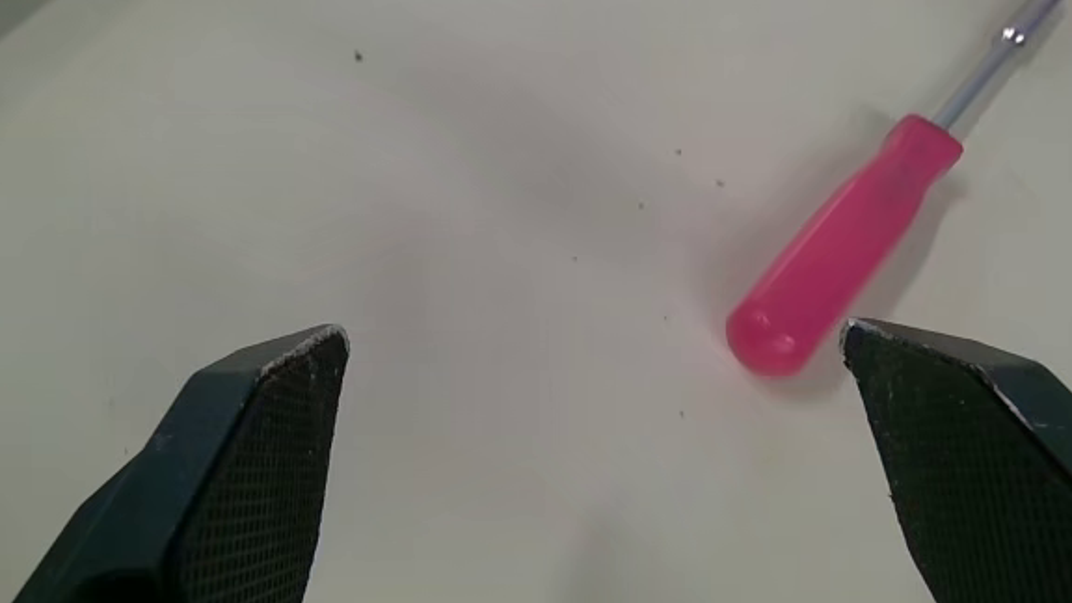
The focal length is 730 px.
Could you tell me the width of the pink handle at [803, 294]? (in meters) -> 0.019 meters
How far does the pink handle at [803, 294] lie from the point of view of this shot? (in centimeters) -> 16.2 centimeters
